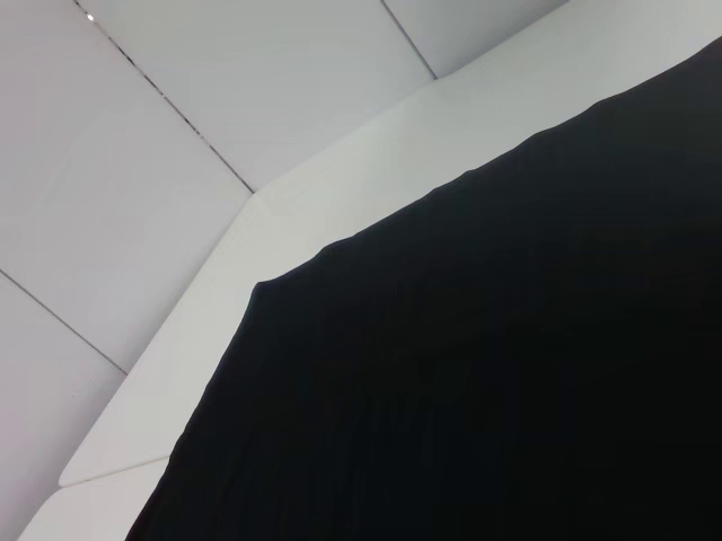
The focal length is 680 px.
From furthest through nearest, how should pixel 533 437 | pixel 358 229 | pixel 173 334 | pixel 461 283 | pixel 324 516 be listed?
pixel 173 334
pixel 358 229
pixel 461 283
pixel 324 516
pixel 533 437

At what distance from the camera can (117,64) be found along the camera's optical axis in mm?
1017

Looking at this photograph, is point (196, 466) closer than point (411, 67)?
Yes

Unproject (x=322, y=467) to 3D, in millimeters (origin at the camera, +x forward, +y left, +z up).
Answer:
(458, 31, -130)

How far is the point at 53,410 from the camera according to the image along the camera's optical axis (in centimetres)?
86.2

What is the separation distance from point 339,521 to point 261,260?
524mm

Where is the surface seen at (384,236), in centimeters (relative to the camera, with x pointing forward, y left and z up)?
(67.6, -1.6, 3.6)

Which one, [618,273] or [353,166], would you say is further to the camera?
[353,166]

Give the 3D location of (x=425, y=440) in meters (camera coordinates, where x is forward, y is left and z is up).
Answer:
(0.408, -0.034, -0.100)

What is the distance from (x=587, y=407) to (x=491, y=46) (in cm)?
67.7

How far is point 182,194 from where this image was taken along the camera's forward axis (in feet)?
3.51

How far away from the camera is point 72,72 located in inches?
38.24

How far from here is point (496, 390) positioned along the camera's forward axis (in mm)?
398

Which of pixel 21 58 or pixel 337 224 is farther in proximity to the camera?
pixel 21 58

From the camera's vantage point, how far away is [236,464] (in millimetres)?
537

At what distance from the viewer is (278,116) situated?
1.05 m

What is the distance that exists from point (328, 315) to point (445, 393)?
0.726ft

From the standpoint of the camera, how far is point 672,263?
0.38 m

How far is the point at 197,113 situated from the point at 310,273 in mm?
465

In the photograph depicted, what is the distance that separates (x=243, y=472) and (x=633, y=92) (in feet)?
1.40

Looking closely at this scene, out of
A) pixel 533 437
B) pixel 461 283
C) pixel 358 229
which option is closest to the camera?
pixel 533 437

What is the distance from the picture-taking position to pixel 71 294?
3.011 feet

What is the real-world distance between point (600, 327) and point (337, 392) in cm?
21.2
